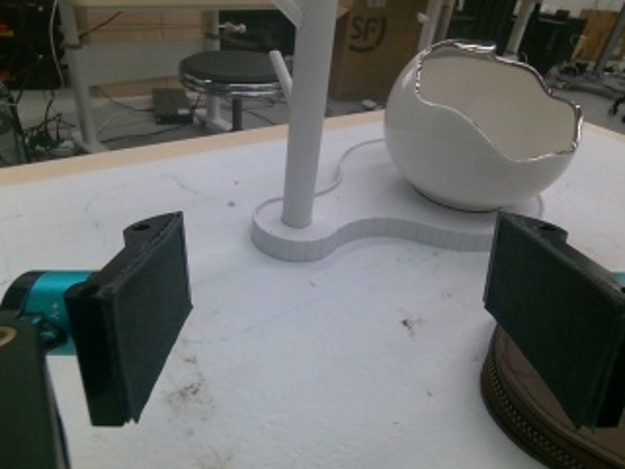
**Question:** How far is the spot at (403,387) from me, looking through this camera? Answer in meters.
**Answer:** 0.199

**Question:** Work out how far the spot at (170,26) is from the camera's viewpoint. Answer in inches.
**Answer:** 78.4

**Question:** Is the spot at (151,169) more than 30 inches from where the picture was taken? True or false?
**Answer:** false

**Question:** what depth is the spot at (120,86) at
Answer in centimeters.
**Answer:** 211.1

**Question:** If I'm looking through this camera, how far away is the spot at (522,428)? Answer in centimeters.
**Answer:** 17.8

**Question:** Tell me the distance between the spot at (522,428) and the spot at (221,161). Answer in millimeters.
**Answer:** 298

